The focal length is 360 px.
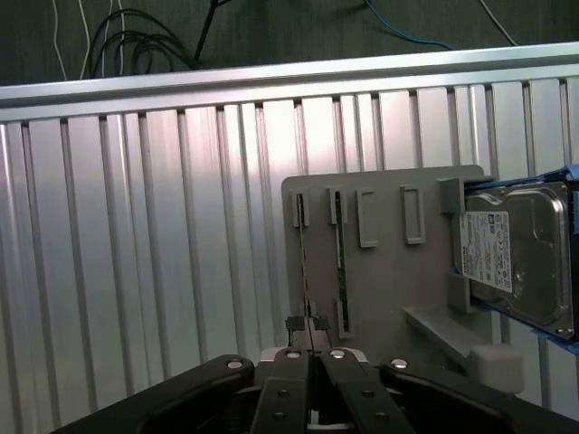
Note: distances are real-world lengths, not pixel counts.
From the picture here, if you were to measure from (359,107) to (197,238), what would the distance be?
21.3 centimetres

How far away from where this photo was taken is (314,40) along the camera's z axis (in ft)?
3.866

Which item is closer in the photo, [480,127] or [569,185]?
[569,185]

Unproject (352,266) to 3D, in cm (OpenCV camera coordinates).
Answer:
(6.4, 4.5, 35.6)

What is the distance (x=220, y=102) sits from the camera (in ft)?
1.185

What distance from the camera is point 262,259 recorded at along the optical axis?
36.3 centimetres

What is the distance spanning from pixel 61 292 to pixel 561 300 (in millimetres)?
428

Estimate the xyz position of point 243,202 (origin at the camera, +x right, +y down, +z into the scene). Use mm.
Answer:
(-45, -19, 362)

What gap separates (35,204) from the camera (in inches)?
14.29

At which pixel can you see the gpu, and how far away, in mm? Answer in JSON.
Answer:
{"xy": [303, 261], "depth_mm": 351}

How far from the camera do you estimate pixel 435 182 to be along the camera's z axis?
359 mm

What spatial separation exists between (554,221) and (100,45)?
139.6cm

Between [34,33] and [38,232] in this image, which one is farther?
[34,33]

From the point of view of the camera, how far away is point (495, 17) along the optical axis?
1191 mm

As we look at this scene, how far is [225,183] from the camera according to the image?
36.8cm

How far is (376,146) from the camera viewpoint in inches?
14.41

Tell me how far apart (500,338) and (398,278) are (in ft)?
0.430

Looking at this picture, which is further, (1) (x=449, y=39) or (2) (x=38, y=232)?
(1) (x=449, y=39)
